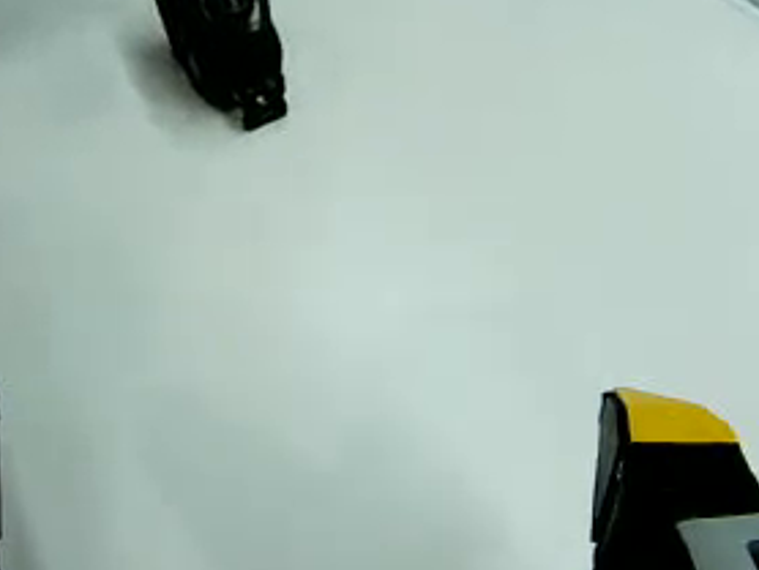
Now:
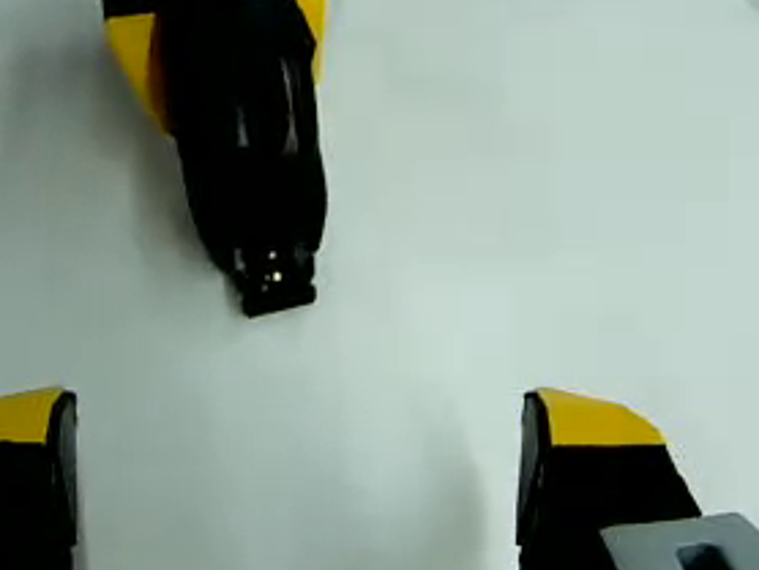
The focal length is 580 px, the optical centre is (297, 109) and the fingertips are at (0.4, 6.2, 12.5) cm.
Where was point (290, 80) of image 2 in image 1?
out of view
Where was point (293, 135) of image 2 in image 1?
[257, 10]
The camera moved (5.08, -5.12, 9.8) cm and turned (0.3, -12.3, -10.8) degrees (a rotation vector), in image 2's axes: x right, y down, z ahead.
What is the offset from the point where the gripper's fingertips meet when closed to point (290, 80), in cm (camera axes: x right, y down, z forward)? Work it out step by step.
Match in image 1: out of view, so can't triangulate
Depth ≈ 17.8 cm
Right of the camera = (x − centre x) × depth ÷ focal length = (290 − 297) × 17.8 ÷ 580 = -0.2 cm
Down from the camera = (y − centre y) × depth ÷ focal length = (80 − 109) × 17.8 ÷ 580 = -0.9 cm
From the fingertips = (right, down, depth) − fingertips = (-0.2, -0.9, 17.8) − (0.4, 6.2, 12.5) = (-0.6, -7.1, 5.3) cm
If I closed now, would that point be between the fingertips? no
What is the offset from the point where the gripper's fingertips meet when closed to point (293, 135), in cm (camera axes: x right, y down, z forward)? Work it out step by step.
Match in image 1: (257, 10)
Lens distortion: small
With the camera's turn undone = (257, 10) rotated by (-0.3, 12.3, 10.8) degrees = (401, 18)
Disparity in y = 18 − 135 = -117 px
Pixels from centre = 18 − 109 = -91 px
Depth = (focal length × move down − pixels from centre × move ahead) ÷ disparity = (580 × (-5.12) − (-91) × 9.8) ÷ (-117) = (-2969.6 − (-891.8)) ÷ (-117) = -2077.8 ÷ (-117) = 17.8 cm
Right of the camera = (x − centre x) × depth ÷ focal length = (293 − 297) × 17.8 ÷ 580 = -0.1 cm
Down from the camera = (y − centre y) × depth ÷ focal length = (135 − 109) × 17.8 ÷ 580 = 0.8 cm
From the fingertips = (right, down, depth) − fingertips = (-0.1, 0.8, 17.8) − (0.4, 6.2, 12.5) = (-0.5, -5.4, 5.3) cm
If I closed now, would that point be between the fingertips? no
